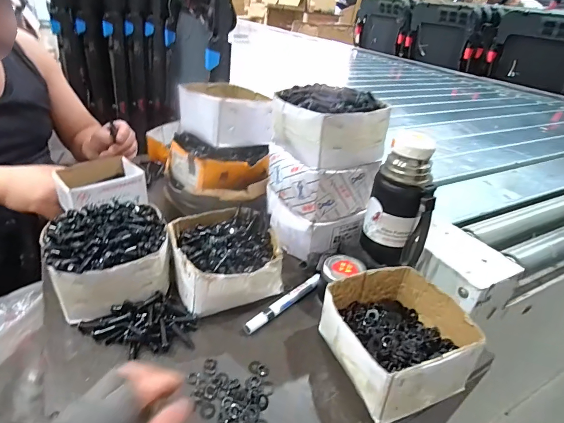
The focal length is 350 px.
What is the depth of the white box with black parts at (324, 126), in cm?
52.4
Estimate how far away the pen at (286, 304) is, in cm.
49.4
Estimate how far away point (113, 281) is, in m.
0.434
